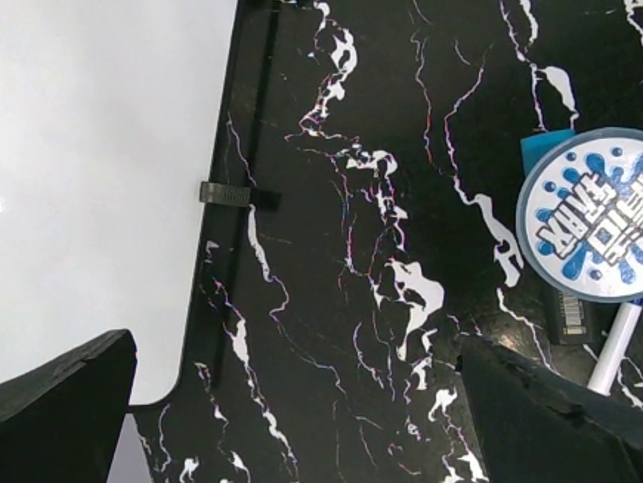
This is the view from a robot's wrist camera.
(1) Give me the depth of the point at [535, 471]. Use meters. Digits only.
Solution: 0.10
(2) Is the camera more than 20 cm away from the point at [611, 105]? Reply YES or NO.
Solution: YES
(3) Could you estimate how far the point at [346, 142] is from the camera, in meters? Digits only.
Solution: 0.35
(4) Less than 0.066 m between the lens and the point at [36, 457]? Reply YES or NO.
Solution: NO
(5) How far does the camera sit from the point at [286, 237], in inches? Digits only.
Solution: 15
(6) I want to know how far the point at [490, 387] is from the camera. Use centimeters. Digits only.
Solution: 13
